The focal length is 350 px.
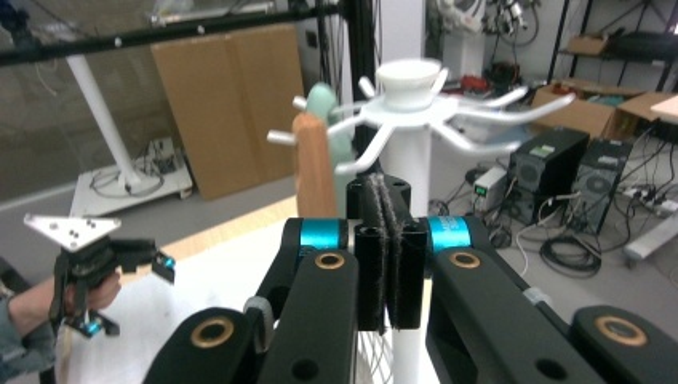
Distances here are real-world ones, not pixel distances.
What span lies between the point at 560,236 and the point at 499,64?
6.303ft

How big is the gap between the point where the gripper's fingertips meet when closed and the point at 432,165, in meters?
2.21

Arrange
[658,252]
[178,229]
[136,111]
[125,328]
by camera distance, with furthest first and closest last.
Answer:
1. [136,111]
2. [178,229]
3. [658,252]
4. [125,328]

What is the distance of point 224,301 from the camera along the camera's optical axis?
0.60 m

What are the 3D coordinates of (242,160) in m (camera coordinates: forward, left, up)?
(2.079, 0.579, 0.181)

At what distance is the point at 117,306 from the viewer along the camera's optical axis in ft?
2.03

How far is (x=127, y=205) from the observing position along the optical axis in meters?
2.00

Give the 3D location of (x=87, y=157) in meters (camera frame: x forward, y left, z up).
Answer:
(2.402, 1.755, 0.233)

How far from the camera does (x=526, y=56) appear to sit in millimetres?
2849

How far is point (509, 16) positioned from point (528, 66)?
574 mm

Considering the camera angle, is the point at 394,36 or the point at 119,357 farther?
the point at 394,36

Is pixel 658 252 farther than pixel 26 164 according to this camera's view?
No

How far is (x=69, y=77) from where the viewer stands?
2.17m

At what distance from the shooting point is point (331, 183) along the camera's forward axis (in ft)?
0.47

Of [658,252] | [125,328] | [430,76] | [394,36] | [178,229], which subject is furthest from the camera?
[394,36]

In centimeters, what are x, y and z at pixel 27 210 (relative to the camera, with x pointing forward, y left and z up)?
(222.8, 201.0, -12.5)

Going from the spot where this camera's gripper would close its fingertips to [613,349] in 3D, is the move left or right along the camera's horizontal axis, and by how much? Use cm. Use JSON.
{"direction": "right", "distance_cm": 3.0}

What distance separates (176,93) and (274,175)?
0.73 m

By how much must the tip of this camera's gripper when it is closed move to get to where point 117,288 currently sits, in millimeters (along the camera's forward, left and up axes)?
(361, 313, -128)

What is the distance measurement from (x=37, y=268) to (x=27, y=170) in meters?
0.91

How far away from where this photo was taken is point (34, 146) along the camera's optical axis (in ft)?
7.29

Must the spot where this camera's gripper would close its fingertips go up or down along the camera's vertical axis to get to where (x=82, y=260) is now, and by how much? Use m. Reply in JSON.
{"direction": "down", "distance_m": 0.080}

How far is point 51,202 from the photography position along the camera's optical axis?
228.9 cm

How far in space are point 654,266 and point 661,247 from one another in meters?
0.14

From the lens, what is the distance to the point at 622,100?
2098mm

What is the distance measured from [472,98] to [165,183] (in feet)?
7.46
